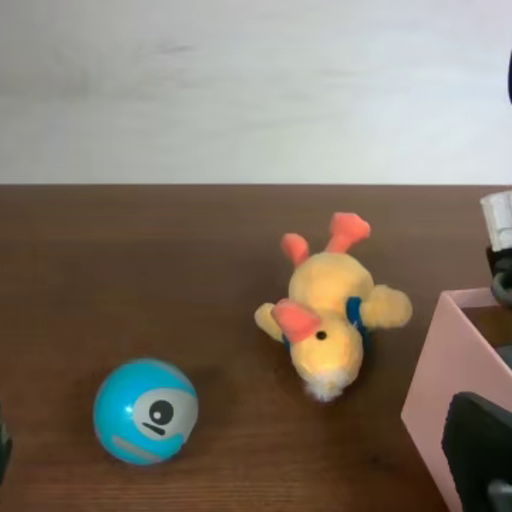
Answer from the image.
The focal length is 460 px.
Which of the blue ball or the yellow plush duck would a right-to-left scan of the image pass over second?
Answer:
the blue ball
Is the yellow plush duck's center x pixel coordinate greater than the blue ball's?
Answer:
yes
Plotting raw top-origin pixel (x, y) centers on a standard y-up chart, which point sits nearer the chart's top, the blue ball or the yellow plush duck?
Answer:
the blue ball
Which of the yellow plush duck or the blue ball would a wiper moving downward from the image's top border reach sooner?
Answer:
the yellow plush duck
